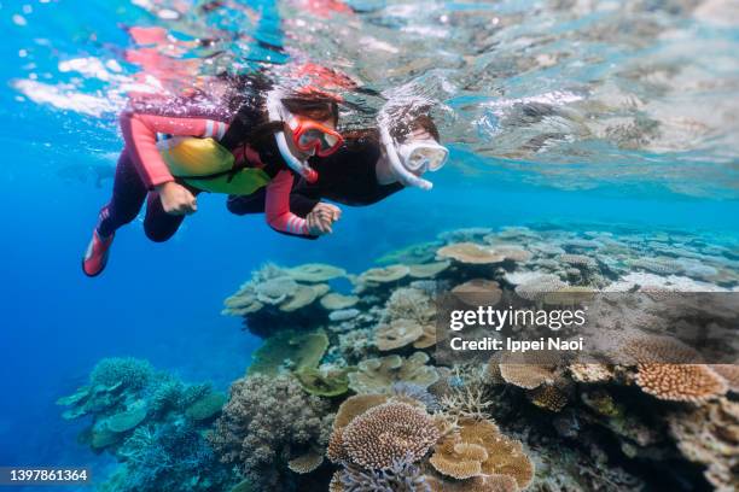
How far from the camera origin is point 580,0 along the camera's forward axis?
4727mm

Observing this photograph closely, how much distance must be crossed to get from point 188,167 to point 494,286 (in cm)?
683

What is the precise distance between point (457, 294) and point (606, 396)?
4.45m

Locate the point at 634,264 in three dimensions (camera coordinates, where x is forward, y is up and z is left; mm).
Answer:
(9180, -479, -6778)

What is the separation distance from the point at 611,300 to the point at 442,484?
4.19 metres

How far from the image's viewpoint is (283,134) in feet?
12.0

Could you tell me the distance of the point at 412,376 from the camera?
6.31 metres

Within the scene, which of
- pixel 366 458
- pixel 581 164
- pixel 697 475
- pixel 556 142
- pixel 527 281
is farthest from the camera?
pixel 581 164

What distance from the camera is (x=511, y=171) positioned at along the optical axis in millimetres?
26328

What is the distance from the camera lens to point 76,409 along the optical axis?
11727mm

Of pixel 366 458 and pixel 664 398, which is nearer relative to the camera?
pixel 664 398

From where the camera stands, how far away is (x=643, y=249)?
1178 cm

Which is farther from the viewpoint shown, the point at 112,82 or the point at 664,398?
the point at 112,82

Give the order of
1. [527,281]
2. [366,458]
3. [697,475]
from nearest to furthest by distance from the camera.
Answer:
1. [697,475]
2. [366,458]
3. [527,281]

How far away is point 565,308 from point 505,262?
2872mm

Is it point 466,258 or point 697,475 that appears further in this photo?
point 466,258

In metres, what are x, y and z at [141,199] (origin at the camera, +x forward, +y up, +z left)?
(5.44, 0.70, 3.45)

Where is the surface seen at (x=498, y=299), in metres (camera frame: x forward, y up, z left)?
(7.95, -1.19, -2.85)

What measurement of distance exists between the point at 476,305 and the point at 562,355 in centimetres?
323

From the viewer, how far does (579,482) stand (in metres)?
3.98

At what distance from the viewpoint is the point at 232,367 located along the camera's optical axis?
67.4 feet

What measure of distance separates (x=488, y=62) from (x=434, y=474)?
6812 mm

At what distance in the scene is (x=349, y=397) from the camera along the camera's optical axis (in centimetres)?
557
